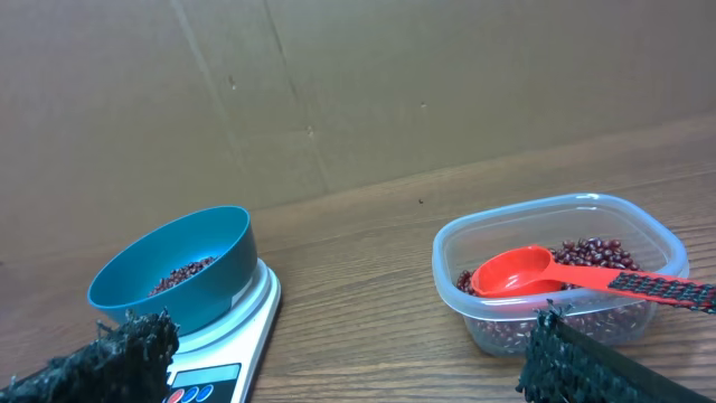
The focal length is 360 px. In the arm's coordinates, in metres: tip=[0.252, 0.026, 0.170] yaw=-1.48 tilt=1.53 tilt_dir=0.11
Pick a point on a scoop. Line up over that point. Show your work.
Scoop: at (506, 270)
Spot straight below the gripper: below the picture
Offset right in the picture ≈ 0.089 m
Offset up in the picture ≈ 0.179 m
Picture right, in the arm's axes = (cos(yaw), sin(yaw)) = (cos(-1.48), sin(-1.48)) = (0.091, -0.996)
Picture up, in the arm's axes = (-sin(yaw), cos(yaw)) = (0.996, 0.091)
Move = offset right × picture right + offset up × picture up = 0.089 × (0.091, -0.996) + 0.179 × (0.996, 0.091) = (0.186, -0.072) m
Goal = tip + move = (0.252, 0.026) + (0.186, -0.072) = (0.438, -0.046) m
Length of the move = √(0.186² + (-0.072)²) = 0.199 m
Lined up to begin with (within 0.02 m)? 0.199 ≥ 0.02, so no
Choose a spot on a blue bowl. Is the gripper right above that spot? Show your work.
Blue bowl: at (213, 233)
Spot straight below the gripper: below the picture
Offset right in the picture ≈ -0.220 m
Offset up in the picture ≈ 0.312 m
Picture right, in the arm's axes = (cos(yaw), sin(yaw)) = (cos(-1.48), sin(-1.48)) = (0.091, -0.996)
Picture up, in the arm's axes = (-sin(yaw), cos(yaw)) = (0.996, 0.091)
Move = offset right × picture right + offset up × picture up = -0.220 × (0.091, -0.996) + 0.312 × (0.996, 0.091) = (0.291, 0.248) m
Goal = tip + move = (0.252, 0.026) + (0.291, 0.248) = (0.543, 0.274) m
Length of the move = √(0.291² + 0.248²) = 0.382 m
Lined up (within 0.02 m)? 0.382 ≥ 0.02, so no
